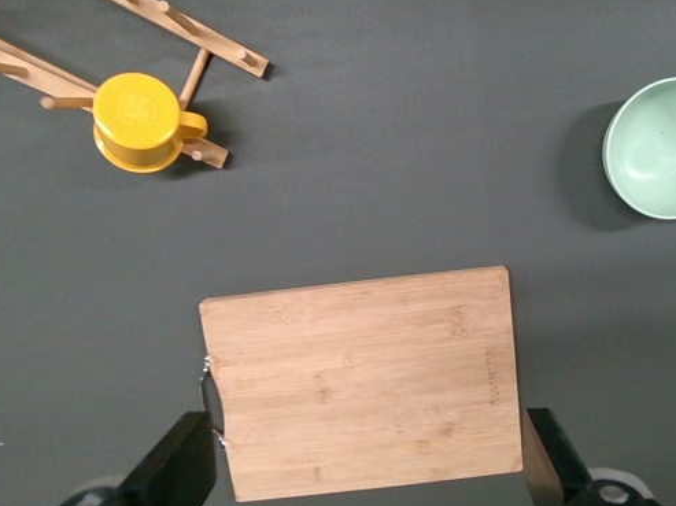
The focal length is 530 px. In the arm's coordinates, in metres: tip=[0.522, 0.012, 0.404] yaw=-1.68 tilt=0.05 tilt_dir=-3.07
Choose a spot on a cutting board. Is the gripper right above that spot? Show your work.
Cutting board: pixel (366, 375)
Spot straight below the gripper: (391, 248)
Gap right in the image ≈ -0.030 m
Gap up in the image ≈ -0.138 m
Image right, in the arm's axes = (cos(yaw), sin(yaw)) = (cos(-1.68), sin(-1.68)) = (-0.109, -0.994)
Image up, in the arm's axes = (-sin(yaw), cos(yaw)) = (0.994, -0.109)
Move = gap right * image right + gap up * image up = -0.030 * (-0.109, -0.994) + (-0.138) * (0.994, -0.109) = (-0.134, 0.045) m
New position = tip + move = (0.522, 0.012) + (-0.134, 0.045) = (0.388, 0.057) m
Distance to move = sqrt((-0.134)^2 + 0.045^2) = 0.141 m
Lined up (within 0.02 m)? 0.141 >= 0.02, so no
